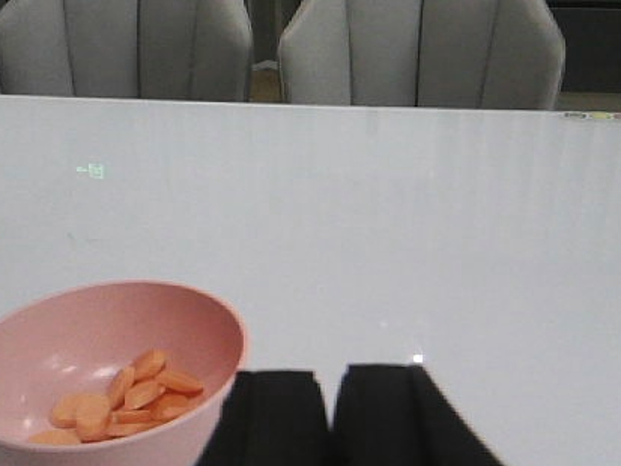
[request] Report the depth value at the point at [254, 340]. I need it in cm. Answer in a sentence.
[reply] The range from the camera to the point at [254, 340] is 45.5 centimeters.
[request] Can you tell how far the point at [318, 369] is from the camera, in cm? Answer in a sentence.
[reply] The depth of the point at [318, 369] is 42.7 centimeters.
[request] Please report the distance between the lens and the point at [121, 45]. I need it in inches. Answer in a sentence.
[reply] The z-distance from the camera to the point at [121, 45] is 48.5 inches.
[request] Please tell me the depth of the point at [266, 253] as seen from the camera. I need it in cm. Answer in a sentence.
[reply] Measured from the camera, the point at [266, 253] is 55.9 centimeters away.
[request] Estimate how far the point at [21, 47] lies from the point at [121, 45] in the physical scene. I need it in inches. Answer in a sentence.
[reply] The vector from the point at [121, 45] to the point at [21, 47] has a length of 6.0 inches.
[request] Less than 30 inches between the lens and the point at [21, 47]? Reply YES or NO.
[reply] NO
